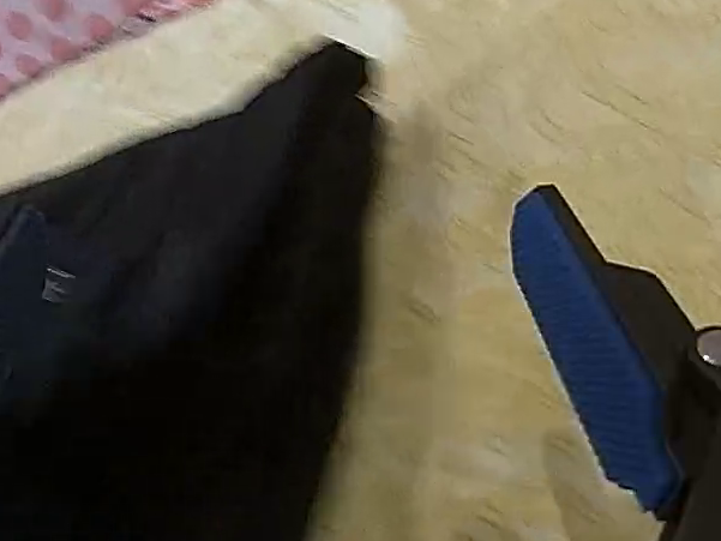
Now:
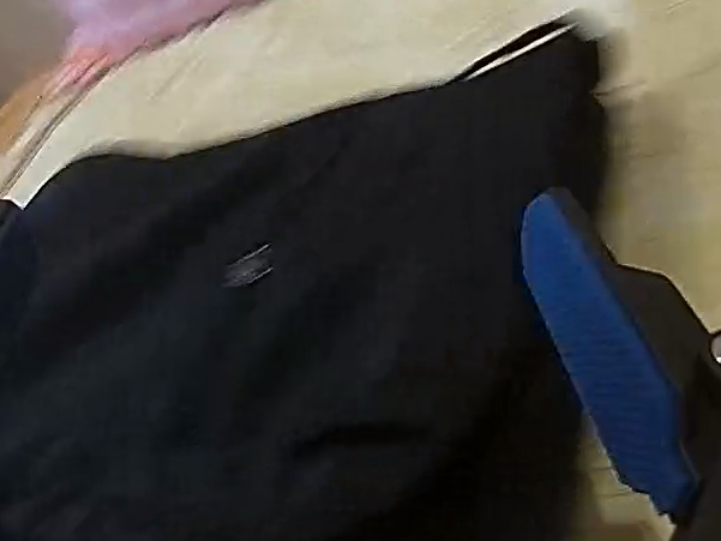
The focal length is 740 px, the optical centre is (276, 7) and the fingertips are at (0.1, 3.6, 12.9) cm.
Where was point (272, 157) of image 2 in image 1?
[78, 187]
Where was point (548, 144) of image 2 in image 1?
[287, 153]
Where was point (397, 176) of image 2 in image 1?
[200, 194]
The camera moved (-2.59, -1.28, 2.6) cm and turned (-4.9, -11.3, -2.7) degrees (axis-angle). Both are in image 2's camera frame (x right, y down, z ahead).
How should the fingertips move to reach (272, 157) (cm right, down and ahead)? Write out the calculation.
In image 1: (78, 187)
Lens distortion: too large to triangulate
Depth ≈ 30.0 cm
Right of the camera = (x − centre x) × depth / focal length = (272 − 276) × 30.0 / 740 = -0.2 cm
Down from the camera = (y − centre y) × depth / focal length = (157 − 7) × 30.0 / 740 = 6.1 cm
From the fingertips = (right, down, depth) − fingertips = (-0.2, 6.1, 30.0) − (0.1, 3.6, 12.9) = (-0.3, 2.5, 17.1) cm
If I closed now, would that point be between the fingertips? no
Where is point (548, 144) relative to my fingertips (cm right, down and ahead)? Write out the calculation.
In image 1: (287, 153)
Lens distortion: too large to triangulate
Depth ≈ 20.7 cm
Right of the camera ≈ 8.1 cm
Down from the camera ≈ 4.1 cm
From the fingertips = (right, down, depth) − fingertips = (8.1, 4.1, 20.7) − (0.1, 3.6, 12.9) = (8.0, 0.5, 7.8) cm
If I closed now, would that point be between the fingertips? no
